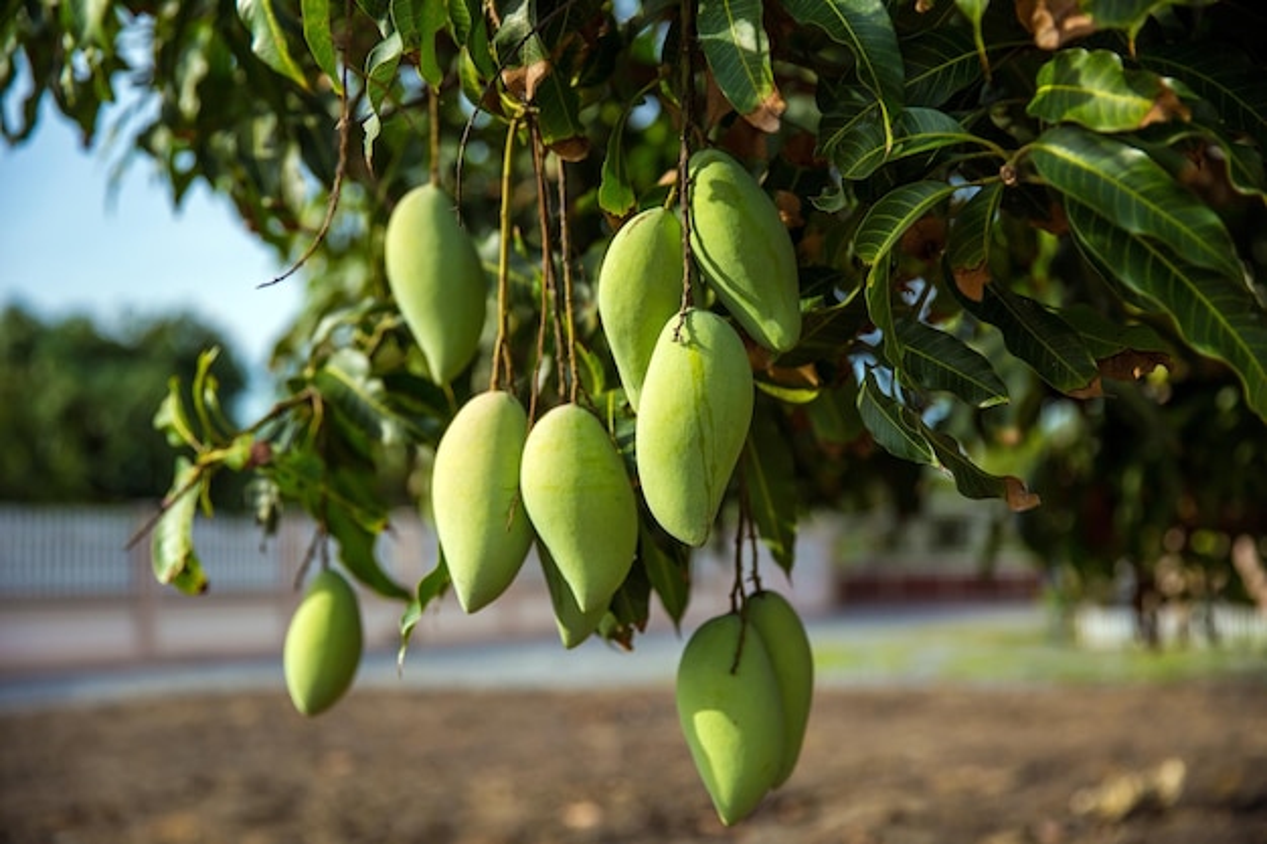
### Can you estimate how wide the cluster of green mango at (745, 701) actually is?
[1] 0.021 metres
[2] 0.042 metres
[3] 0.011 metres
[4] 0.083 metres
[4] 0.083 metres

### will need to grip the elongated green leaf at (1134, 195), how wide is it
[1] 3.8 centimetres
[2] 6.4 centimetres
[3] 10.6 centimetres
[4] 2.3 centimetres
[1] 3.8 centimetres

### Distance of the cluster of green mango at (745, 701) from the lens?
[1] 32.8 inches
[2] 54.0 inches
[2] 54.0 inches

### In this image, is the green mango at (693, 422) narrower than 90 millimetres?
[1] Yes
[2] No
[1] Yes

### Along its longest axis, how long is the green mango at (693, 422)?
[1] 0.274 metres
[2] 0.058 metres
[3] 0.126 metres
[3] 0.126 metres

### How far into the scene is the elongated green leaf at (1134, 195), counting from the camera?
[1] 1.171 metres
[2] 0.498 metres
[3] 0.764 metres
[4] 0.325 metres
[1] 1.171 metres

